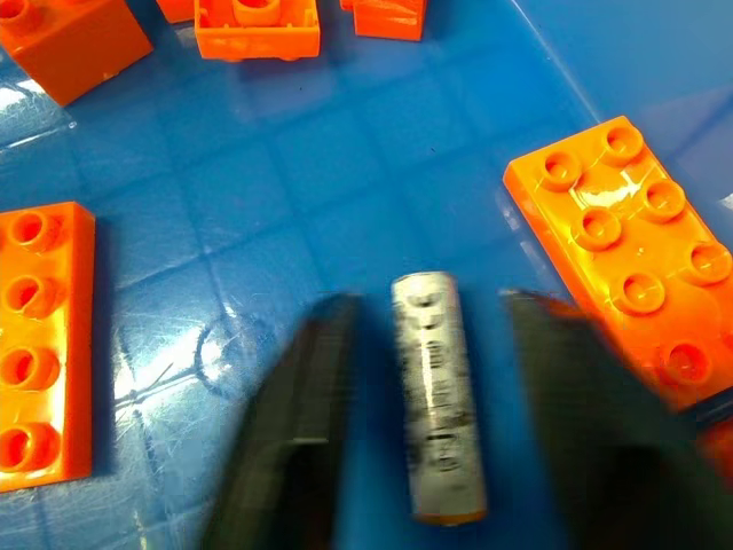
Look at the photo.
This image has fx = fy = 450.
Report the depth value at pixel [17, 61]. Round it. Tell me briefly. Answer: The depth of pixel [17, 61] is 4 in.
What is the depth value of pixel [625, 316]? Round it. Tell me briefly. Answer: Pixel [625, 316] appears at a camera distance of 4 in.
Which one is closer to the lens, pixel [102, 509] or pixel [348, 174], in this image? Tell me briefly. Answer: Between pixel [102, 509] and pixel [348, 174], the lens is nearest to pixel [102, 509].
distance from pixel [702, 371] to pixel [348, 174]? Round it. Tell me briefly. Answer: Straight-line distance, pixel [702, 371] to pixel [348, 174]: 4 in.
Camera-to-pixel [557, 80] range? Round it. Tell me briefly. Answer: From the lens, pixel [557, 80] is about 5 in away.
Please tell me the depth of pixel [702, 371] as seen from the camera. Round it. Tell me briefly. Answer: Seen from the camera, pixel [702, 371] lies at a depth of 3 in.
Give an estimate of the distance between pixel [557, 80] and pixel [102, 509]. Round it. Tell me briefly. Answer: distance from pixel [557, 80] to pixel [102, 509] is roughly 6 in
Determine whether pixel [486, 382] is positioned at a distance of less than 8 in from the camera. Reply YES or NO. Answer: YES.
